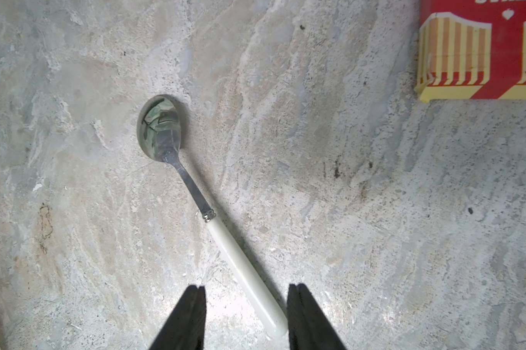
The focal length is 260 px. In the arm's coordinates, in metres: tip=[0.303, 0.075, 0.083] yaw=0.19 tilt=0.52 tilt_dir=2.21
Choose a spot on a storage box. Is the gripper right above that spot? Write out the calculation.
Storage box: at (508, 21)
Going straight down, the gripper lands at: (269, 232)
Offset right in the picture ≈ 0.115 m
Offset up in the picture ≈ 0.108 m
Picture right, in the arm's axes = (cos(yaw), sin(yaw)) = (cos(0.19), sin(0.19)) = (0.982, 0.189)
Picture up, in the arm's axes = (-sin(yaw), cos(yaw)) = (-0.189, 0.982)
Move = offset right × picture right + offset up × picture up = 0.115 × (0.982, 0.189) + 0.108 × (-0.189, 0.982) = (0.093, 0.128) m
Target = tip + move = (0.303, 0.075) + (0.093, 0.128) = (0.396, 0.203) m
Length of the move = √(0.093² + 0.128²) = 0.158 m
Lined up (within 0.02 m)? 0.158 ≥ 0.02, so no
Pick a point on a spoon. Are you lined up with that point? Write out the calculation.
Spoon: at (158, 122)
Going straight down, the gripper lands at: (269, 232)
Offset right in the picture ≈ -0.081 m
Offset up in the picture ≈ 0.068 m
Picture right, in the arm's axes = (cos(yaw), sin(yaw)) = (cos(0.19), sin(0.19)) = (0.982, 0.189)
Picture up, in the arm's axes = (-sin(yaw), cos(yaw)) = (-0.189, 0.982)
Move = offset right × picture right + offset up × picture up = -0.081 × (0.982, 0.189) + 0.068 × (-0.189, 0.982) = (-0.092, 0.051) m
Target = tip + move = (0.303, 0.075) + (-0.092, 0.051) = (0.211, 0.126) m
Length of the move = √((-0.092)² + 0.051²) = 0.105 m
Lined up (within 0.02 m)? 0.105 ≥ 0.02, so no
